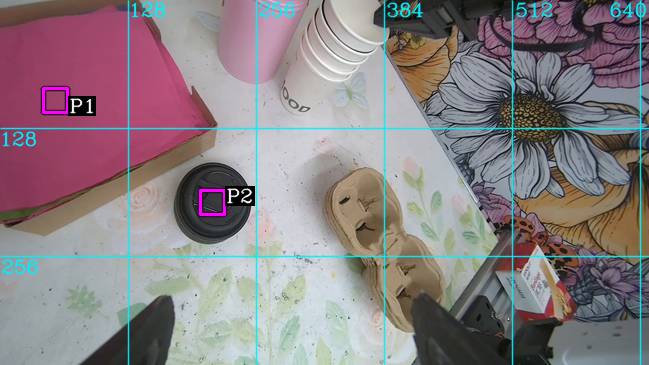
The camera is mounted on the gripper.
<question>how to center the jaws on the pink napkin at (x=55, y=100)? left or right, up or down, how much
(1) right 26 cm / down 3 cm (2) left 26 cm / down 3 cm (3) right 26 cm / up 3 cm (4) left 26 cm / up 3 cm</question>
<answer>4</answer>
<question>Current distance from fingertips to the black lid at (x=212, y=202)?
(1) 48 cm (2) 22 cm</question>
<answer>2</answer>
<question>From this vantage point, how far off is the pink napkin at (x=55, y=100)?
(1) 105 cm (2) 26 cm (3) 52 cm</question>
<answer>2</answer>
